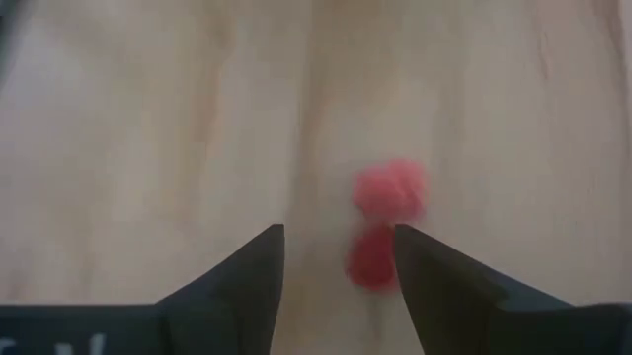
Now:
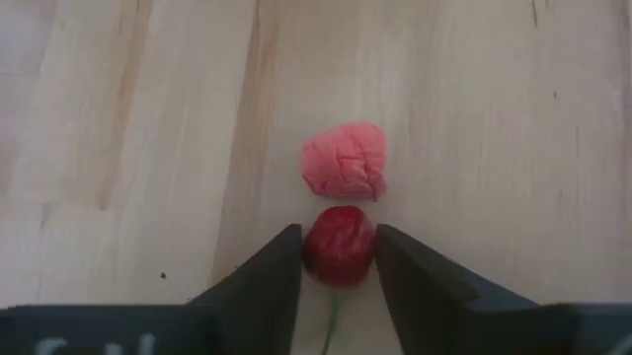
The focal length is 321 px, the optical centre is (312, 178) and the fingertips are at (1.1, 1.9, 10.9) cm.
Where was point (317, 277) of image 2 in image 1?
[359, 280]
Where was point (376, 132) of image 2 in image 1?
[415, 167]
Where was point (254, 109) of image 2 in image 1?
[309, 148]
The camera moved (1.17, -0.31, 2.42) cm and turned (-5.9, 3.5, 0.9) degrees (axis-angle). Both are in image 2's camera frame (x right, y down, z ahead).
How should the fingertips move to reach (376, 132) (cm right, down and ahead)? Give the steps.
In image 1: (415, 167)
Lens distortion: small
Corrected for the turn = (415, 167) rotated by (5.9, -3.5, -0.9) degrees = (394, 133)
Disparity in x = 394 − 376 = 18 px
Pixels from centre = 394 − 312 = 82 px
Depth = (focal length × move right − pixels from centre × move ahead) / disparity = (321 × 1.17 − 82 × 2.42) / 18 = (375.57 − 198.44) / 18 = 177.13 / 18 = 9.8 cm
Right of the camera = (x − centre x) × depth / focal length = (376 − 312) × 9.8 / 321 = 2.0 cm
Down from the camera = (y − centre y) × depth / focal length = (132 − 178) × 9.8 / 321 = -1.4 cm
Offset = (right, down, depth) − fingertips = (2.0, -1.4, 9.8) − (1.1, 1.9, 10.9) = (0.9, -3.3, -1.1) cm
If I closed now, would that point be between the fingertips? no
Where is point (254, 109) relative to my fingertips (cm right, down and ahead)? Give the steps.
In image 1: (309, 148)
Lens distortion: small
Corrected for the turn = (309, 148) rotated by (5.9, -3.5, -0.9) degrees = (288, 114)
Disparity in x = 288 − 254 = 34 px
Pixels from centre = 288 − 312 = -24 px
Depth = (focal length × move right − pixels from centre × move ahead) / disparity = (321 × 1.17 − (-24) × 2.42) / 34 = (375.57 − (-58.08)) / 34 = 433.65 / 34 = 12.8 cm
Right of the camera = (x − centre x) × depth / focal length = (254 − 312) × 12.8 / 321 = -2.3 cm
Down from the camera = (y − centre y) × depth / focal length = (109 − 178) × 12.8 / 321 = -2.8 cm
Offset = (right, down, depth) − fingertips = (-2.3, -2.8, 12.8) − (1.1, 1.9, 10.9) = (-3.4, -4.7, 1.9) cm
If I closed now, would that point be between the fingertips? no
